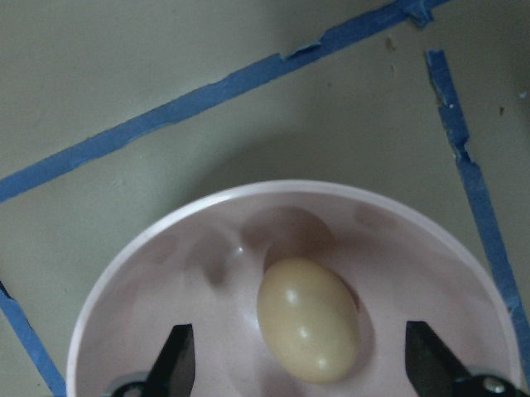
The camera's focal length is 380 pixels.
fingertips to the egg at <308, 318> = 0.9 cm.
